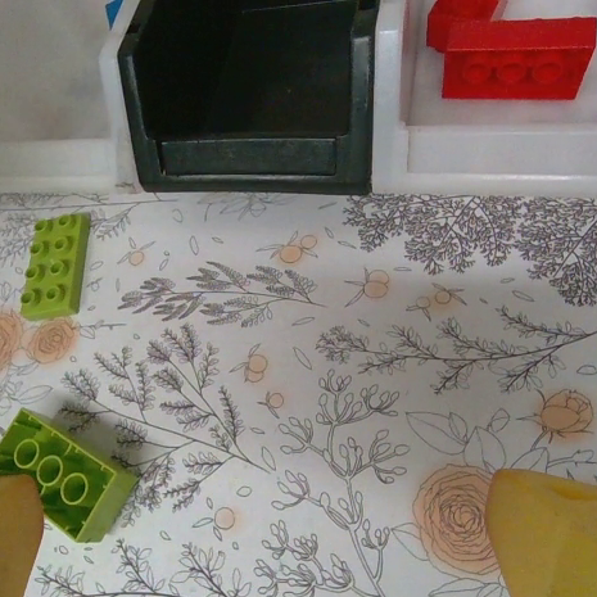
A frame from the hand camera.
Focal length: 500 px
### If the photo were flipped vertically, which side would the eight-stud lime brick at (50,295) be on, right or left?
Left

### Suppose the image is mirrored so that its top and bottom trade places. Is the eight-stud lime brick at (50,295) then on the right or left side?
Left

